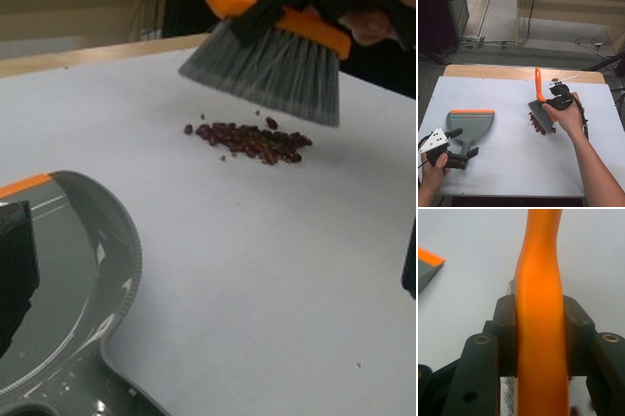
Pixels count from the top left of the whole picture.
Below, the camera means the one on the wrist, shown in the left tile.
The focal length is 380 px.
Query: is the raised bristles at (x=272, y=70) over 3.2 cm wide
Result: Yep
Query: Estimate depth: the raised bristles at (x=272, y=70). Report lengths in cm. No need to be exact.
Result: ~31 cm
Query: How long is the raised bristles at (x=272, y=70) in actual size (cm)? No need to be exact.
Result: ~12 cm
